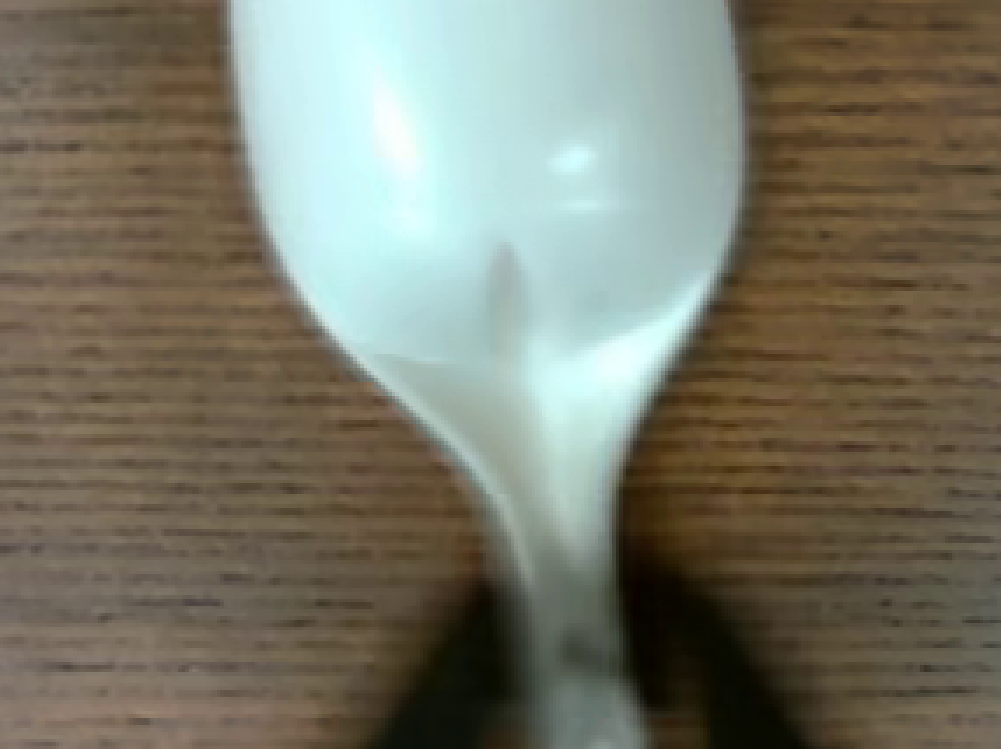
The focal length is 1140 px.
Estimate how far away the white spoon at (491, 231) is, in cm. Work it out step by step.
Physical size ≈ 3.5 cm
Edge pixels: (285, 266), (740, 190)
Size in pixels = √((740 − 285)² + (266 − 190)²) = 461 px
Depth = focal length × physical size / size in pixels = 1140 × 3.5 / 461 = 8.7 cm
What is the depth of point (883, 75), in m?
0.088
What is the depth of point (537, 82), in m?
0.083
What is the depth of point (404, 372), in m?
0.088
